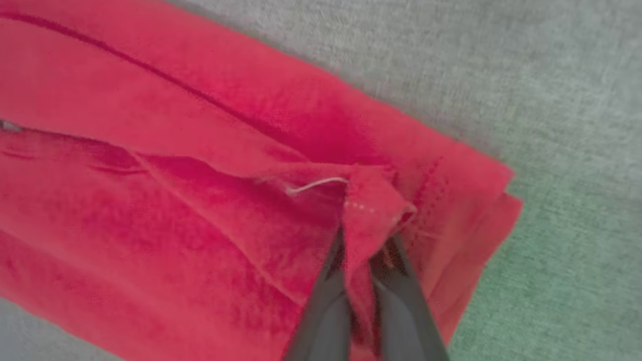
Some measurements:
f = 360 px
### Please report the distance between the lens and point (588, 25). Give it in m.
I'd say 0.085m.

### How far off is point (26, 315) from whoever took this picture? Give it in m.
Its depth is about 0.180m.

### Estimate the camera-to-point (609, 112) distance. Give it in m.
It's roughly 0.087m from the lens.

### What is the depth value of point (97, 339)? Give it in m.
0.160m or so.

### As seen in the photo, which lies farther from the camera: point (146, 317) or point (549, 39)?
I'd go with point (146, 317).

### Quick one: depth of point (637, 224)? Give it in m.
Close to 0.089m.

